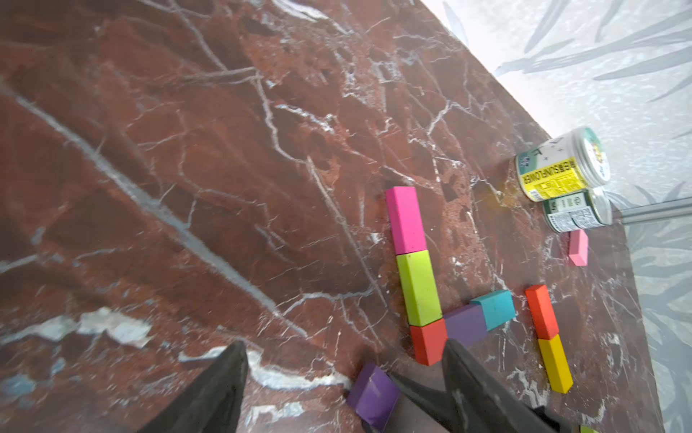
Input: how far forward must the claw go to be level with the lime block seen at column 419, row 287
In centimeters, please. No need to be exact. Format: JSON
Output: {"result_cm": 11}
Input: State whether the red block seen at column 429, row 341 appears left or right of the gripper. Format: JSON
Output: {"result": "right"}
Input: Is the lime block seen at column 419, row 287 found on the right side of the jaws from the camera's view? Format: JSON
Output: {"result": true}
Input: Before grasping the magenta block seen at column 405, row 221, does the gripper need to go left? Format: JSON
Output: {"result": false}
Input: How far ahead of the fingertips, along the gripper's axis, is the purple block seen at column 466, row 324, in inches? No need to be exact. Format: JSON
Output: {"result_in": 4}
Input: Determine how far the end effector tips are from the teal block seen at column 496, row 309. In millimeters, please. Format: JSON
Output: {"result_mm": 245}
